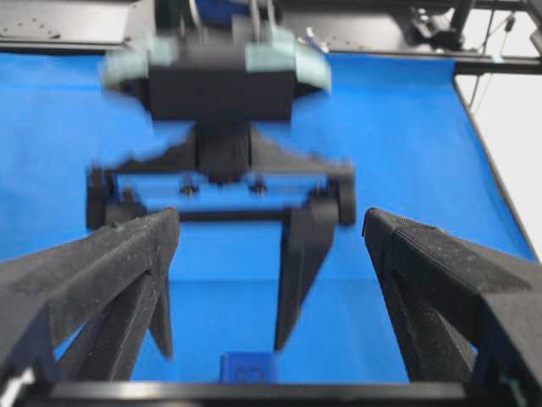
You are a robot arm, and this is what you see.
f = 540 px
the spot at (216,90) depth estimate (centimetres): 23.5
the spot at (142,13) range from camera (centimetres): 67.4
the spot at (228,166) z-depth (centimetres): 27.2
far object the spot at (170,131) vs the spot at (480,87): spot at (480,87)
